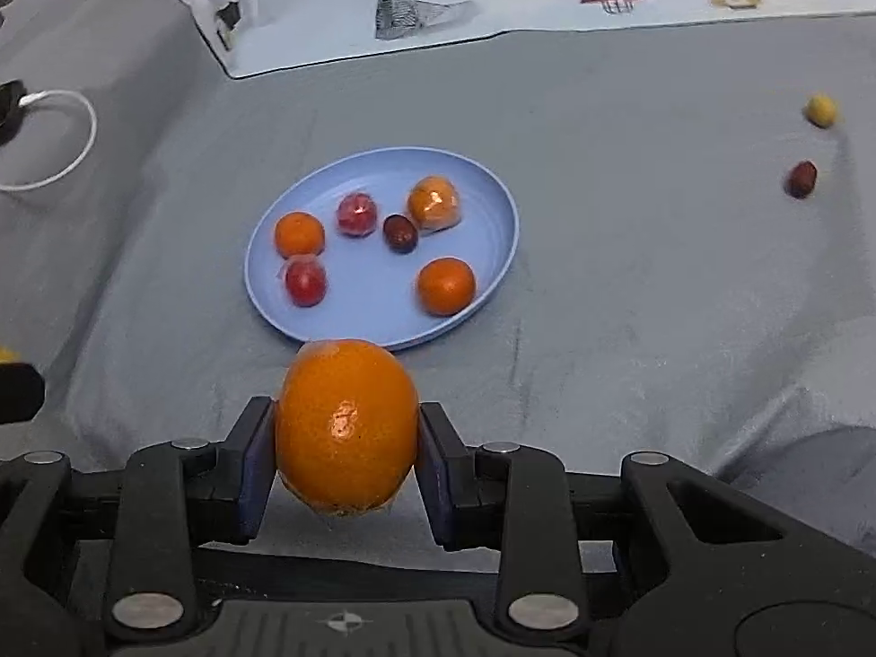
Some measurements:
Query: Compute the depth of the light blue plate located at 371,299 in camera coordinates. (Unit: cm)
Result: 47.3 centimeters.
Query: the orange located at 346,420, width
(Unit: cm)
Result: 2.8 centimeters.
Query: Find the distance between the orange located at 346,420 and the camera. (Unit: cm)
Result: 12.6 centimeters.
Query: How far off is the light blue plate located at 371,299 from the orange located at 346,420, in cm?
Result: 34.7 centimeters.
